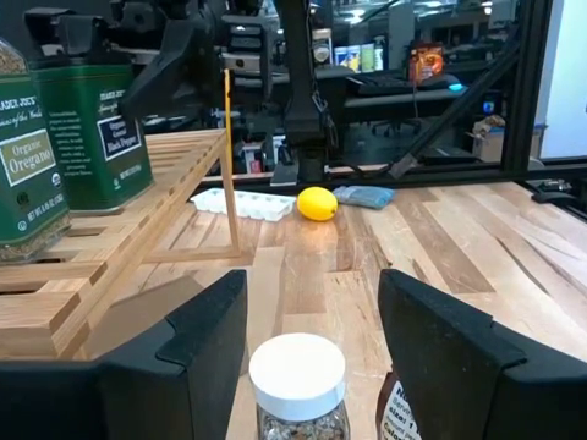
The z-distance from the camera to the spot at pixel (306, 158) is 74.3 cm.
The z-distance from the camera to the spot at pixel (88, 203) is 20.5 cm.
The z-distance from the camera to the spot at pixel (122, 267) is 15.8 cm.
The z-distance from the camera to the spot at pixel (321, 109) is 68.6 cm.
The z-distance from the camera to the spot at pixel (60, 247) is 16.7 cm.
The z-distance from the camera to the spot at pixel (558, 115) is 266.8 cm.
